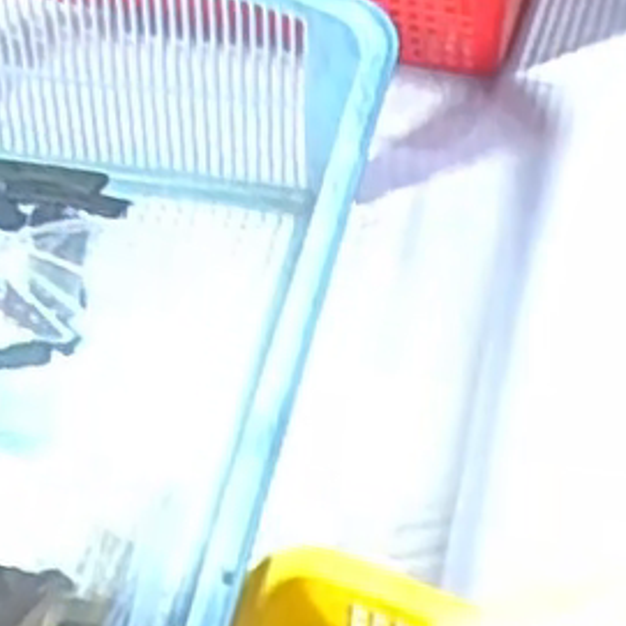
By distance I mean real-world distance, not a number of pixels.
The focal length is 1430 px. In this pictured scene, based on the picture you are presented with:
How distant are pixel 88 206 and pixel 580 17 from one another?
0.27 meters

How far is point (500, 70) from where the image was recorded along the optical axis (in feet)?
2.29

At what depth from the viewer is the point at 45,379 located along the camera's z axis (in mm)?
623

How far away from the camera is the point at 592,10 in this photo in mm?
738

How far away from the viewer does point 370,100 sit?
56.6 cm

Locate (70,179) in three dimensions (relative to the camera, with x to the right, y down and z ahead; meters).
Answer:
(-0.112, -0.063, 0.681)

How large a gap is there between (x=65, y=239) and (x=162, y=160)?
0.196 ft

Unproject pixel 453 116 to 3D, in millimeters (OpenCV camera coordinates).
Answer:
(68, -95, 689)

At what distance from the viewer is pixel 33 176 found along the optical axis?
0.69 m

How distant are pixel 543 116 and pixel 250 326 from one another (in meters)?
0.18

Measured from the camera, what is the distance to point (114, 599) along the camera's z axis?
0.49 m

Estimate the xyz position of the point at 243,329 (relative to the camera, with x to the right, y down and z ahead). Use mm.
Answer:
(-30, 7, 630)

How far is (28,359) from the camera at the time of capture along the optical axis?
2.056ft

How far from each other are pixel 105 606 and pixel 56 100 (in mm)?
284

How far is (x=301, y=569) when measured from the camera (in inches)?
17.60

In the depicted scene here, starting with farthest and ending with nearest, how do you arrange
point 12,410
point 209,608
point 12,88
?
point 12,88 > point 12,410 > point 209,608

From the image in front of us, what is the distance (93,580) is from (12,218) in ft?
0.74

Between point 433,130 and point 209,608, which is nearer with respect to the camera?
point 209,608

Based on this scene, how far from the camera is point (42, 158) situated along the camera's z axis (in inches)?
27.09

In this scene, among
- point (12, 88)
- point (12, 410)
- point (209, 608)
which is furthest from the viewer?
point (12, 88)

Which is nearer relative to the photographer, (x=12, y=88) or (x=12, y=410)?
(x=12, y=410)

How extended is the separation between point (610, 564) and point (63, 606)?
354 mm
